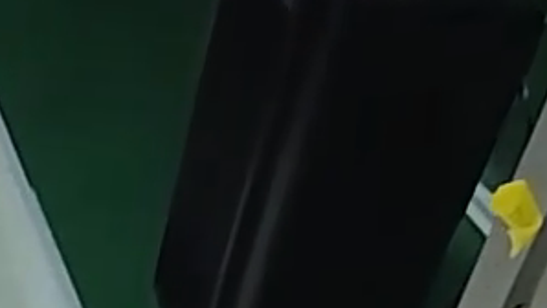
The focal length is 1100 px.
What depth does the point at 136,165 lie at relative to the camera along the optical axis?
1.233 metres

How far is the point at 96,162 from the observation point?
48.94 inches

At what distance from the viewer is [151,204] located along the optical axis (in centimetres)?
125.7

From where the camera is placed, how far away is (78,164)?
1.248m

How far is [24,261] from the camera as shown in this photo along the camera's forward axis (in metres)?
0.899

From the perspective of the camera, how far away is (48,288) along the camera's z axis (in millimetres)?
874

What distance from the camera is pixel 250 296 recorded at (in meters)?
0.786

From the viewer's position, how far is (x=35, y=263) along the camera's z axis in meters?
0.898

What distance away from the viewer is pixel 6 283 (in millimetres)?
866
